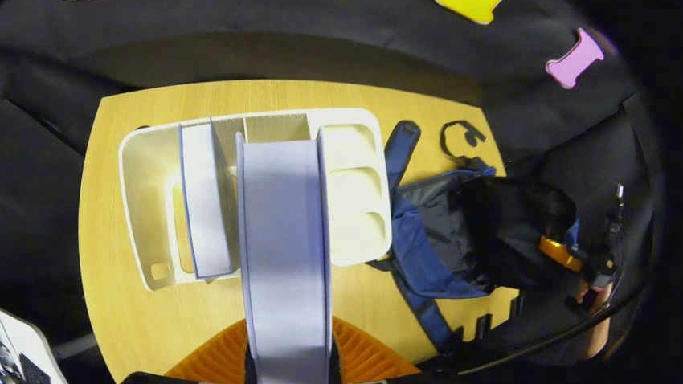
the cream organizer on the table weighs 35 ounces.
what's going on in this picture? a gripper with orange fingers is over a light wooden table, with a cream organizer holding pale book-like or binder-like items and a blue and black bag beside it.
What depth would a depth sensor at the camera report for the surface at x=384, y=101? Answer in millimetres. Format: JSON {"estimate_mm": 600}
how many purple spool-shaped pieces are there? just one
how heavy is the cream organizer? it weighs 35 ounces.
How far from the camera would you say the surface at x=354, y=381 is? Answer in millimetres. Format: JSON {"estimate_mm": 70}
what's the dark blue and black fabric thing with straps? a bag, likely a backpack
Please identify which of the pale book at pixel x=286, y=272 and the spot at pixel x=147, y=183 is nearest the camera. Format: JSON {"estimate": "pale book"}
